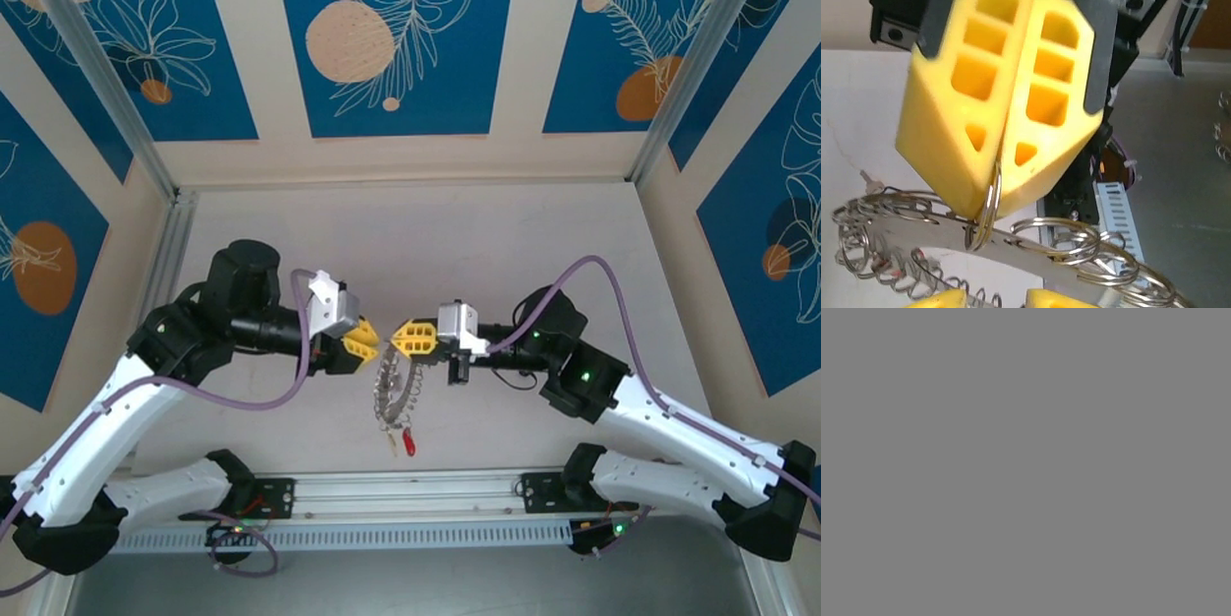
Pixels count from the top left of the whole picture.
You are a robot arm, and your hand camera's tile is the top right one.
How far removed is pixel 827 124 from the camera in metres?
0.59

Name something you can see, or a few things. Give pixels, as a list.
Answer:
- band [922,239]

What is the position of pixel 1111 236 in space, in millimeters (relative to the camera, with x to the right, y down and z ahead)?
(109, 106, 506)

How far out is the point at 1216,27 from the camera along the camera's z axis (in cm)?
89.5

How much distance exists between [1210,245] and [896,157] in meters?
0.45

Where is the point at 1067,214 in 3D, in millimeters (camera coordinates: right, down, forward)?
(54, 80, 520)

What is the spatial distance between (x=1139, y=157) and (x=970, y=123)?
1.845 feet

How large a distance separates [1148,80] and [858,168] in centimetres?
54.2

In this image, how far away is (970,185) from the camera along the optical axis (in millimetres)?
86

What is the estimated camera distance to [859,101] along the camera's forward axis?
0.64 meters

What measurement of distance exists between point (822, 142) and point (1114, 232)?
44.6cm

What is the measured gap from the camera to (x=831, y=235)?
0.47m

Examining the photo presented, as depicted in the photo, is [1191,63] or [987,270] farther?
[1191,63]

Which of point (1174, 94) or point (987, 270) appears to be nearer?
point (987, 270)

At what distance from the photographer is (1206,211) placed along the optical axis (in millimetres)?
562

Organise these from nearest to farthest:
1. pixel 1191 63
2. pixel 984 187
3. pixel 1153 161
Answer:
pixel 984 187 < pixel 1153 161 < pixel 1191 63

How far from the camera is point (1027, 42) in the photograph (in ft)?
0.33

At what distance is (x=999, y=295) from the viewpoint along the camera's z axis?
441 mm
